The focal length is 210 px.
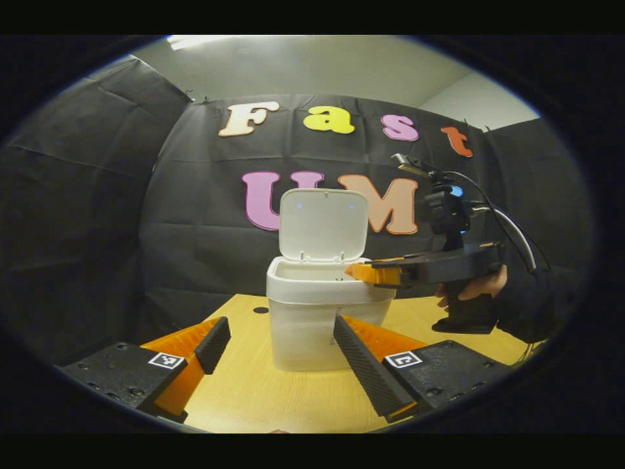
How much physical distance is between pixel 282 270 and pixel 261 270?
398mm

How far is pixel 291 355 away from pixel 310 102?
3.679ft

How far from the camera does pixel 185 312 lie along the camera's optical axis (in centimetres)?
76.2

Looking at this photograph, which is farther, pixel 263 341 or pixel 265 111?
pixel 265 111

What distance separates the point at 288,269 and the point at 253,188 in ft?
1.611

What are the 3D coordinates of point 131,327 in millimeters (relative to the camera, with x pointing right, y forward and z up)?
(-837, 584, -511)

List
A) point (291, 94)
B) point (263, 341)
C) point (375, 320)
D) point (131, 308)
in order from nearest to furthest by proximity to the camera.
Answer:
point (375, 320)
point (263, 341)
point (131, 308)
point (291, 94)

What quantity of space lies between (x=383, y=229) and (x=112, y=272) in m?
1.149

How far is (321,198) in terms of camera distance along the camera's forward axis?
0.438 m

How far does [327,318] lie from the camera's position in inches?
11.49

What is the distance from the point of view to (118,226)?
1.807 ft

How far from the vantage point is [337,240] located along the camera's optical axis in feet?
1.499

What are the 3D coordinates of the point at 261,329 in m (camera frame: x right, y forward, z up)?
(-0.141, 0.528, -0.319)

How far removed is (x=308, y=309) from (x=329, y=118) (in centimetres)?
92.1

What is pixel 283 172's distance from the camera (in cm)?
79.6

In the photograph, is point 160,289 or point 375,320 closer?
point 375,320

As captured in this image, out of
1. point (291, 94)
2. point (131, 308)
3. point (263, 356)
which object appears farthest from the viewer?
point (291, 94)

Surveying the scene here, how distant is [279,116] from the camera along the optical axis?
31.68 inches

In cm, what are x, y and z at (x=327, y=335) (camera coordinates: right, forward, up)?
(3.0, 30.3, -19.0)

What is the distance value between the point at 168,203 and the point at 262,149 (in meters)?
0.500

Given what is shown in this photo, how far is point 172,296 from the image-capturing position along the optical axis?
0.746 meters

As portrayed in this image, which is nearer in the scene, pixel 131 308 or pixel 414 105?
pixel 131 308

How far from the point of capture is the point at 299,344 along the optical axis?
0.308m
